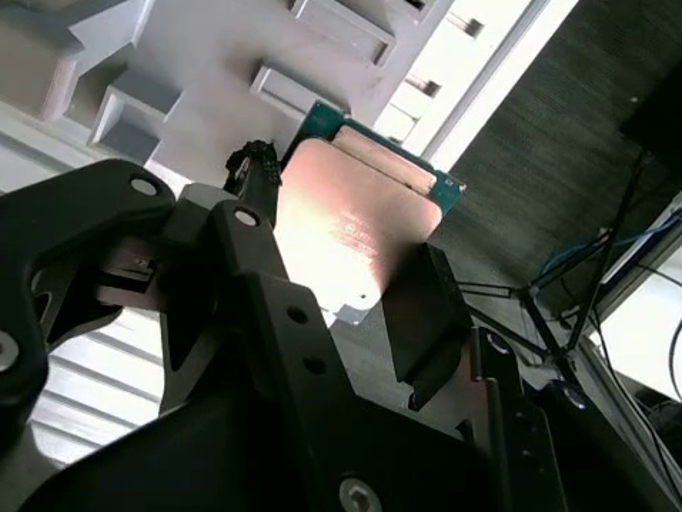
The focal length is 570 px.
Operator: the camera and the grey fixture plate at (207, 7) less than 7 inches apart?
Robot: No.
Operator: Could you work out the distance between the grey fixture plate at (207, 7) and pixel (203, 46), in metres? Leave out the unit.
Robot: 0.020
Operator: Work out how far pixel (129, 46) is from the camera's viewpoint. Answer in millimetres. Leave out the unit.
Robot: 308
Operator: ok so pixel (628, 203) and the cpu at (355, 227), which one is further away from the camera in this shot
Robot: pixel (628, 203)
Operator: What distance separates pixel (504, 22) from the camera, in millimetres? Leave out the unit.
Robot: 321
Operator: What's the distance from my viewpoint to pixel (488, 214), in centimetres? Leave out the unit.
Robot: 133.9
